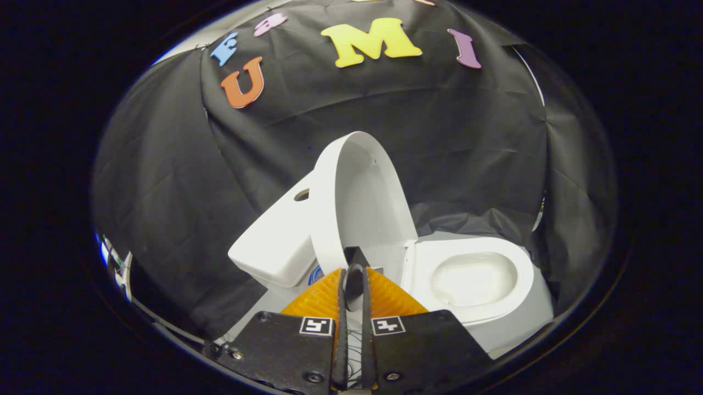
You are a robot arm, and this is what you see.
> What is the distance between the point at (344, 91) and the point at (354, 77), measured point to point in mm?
around 100 mm
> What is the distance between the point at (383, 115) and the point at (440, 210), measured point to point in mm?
around 754 mm
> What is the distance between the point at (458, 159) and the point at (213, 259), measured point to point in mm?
around 1816 mm
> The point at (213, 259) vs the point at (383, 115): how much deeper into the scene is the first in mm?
around 191 mm
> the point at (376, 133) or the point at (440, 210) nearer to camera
the point at (376, 133)
